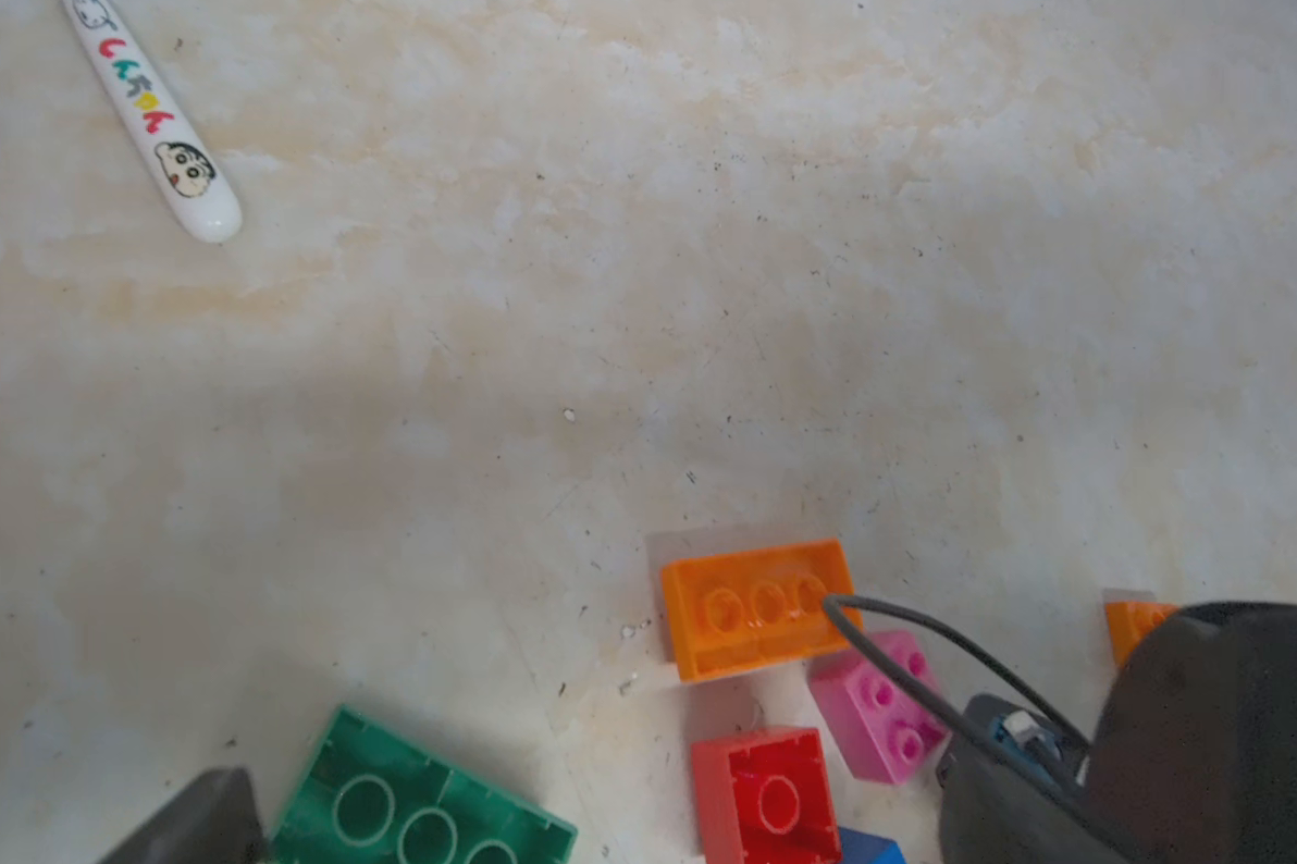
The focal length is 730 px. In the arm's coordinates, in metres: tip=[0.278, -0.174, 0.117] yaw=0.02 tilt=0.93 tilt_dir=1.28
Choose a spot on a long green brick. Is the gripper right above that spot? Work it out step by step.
Long green brick: pixel (425, 840)
Going straight down, the gripper lands at: (437, 754)
Error right in the image ≈ 0.000 m
Error up in the image ≈ -0.017 m
Image right, in the arm's axes = (cos(yaw), sin(yaw)) = (cos(0.02), sin(0.02)) = (1.000, 0.020)
Image up, in the arm's axes = (-sin(yaw), cos(yaw)) = (-0.020, 1.000)
Move = error right · image right + error up · image up = 0.000 · (1.000, 0.020) + (-0.017) · (-0.020, 1.000) = (0.000, -0.017) m
Goal = tip + move = (0.278, -0.174) + (0.000, -0.017) = (0.278, -0.191) m
Distance to move = √(0.000² + (-0.017)²) = 0.017 m
Lined up (within 0.02 m)? 0.017 < 0.02, so yes
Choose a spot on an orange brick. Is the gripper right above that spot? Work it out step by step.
Orange brick: pixel (753, 606)
Going straight down, the gripper lands at: (437, 754)
Error right in the image ≈ 0.091 m
Error up in the image ≈ 0.035 m
Image right, in the arm's axes = (cos(yaw), sin(yaw)) = (cos(0.02), sin(0.02)) = (1.000, 0.020)
Image up, in the arm's axes = (-sin(yaw), cos(yaw)) = (-0.020, 1.000)
Move = error right · image right + error up · image up = 0.091 · (1.000, 0.020) + 0.035 · (-0.020, 1.000) = (0.090, 0.037) m
Goal = tip + move = (0.278, -0.174) + (0.090, 0.037) = (0.368, -0.137) m
Distance to move = √(0.090² + 0.037²) = 0.097 m
Lined up (within 0.02 m)? 0.097 ≥ 0.02, so no
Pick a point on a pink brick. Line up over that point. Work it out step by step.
Pink brick: pixel (877, 721)
Going straight down, the gripper lands at: (437, 754)
Error right in the image ≈ 0.131 m
Error up in the image ≈ 0.006 m
Image right, in the arm's axes = (cos(yaw), sin(yaw)) = (cos(0.02), sin(0.02)) = (1.000, 0.020)
Image up, in the arm's axes = (-sin(yaw), cos(yaw)) = (-0.020, 1.000)
Move = error right · image right + error up · image up = 0.131 · (1.000, 0.020) + 0.006 · (-0.020, 1.000) = (0.131, 0.009) m
Goal = tip + move = (0.278, -0.174) + (0.131, 0.009) = (0.409, -0.165) m
Distance to move = √(0.131² + 0.009²) = 0.131 m
Lined up already (within 0.02 m)? 0.131 ≥ 0.02, so no
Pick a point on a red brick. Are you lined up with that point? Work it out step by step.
Red brick: pixel (762, 805)
Going straight down, the gripper lands at: (437, 754)
Error right in the image ≈ 0.090 m
Error up in the image ≈ -0.013 m
Image right, in the arm's axes = (cos(yaw), sin(yaw)) = (cos(0.02), sin(0.02)) = (1.000, 0.020)
Image up, in the arm's axes = (-sin(yaw), cos(yaw)) = (-0.020, 1.000)
Move = error right · image right + error up · image up = 0.090 · (1.000, 0.020) + (-0.013) · (-0.020, 1.000) = (0.090, -0.011) m
Goal = tip + move = (0.278, -0.174) + (0.090, -0.011) = (0.368, -0.185) m
Distance to move = √(0.090² + (-0.011)²) = 0.091 m
Lined up (within 0.02 m)? 0.091 ≥ 0.02, so no
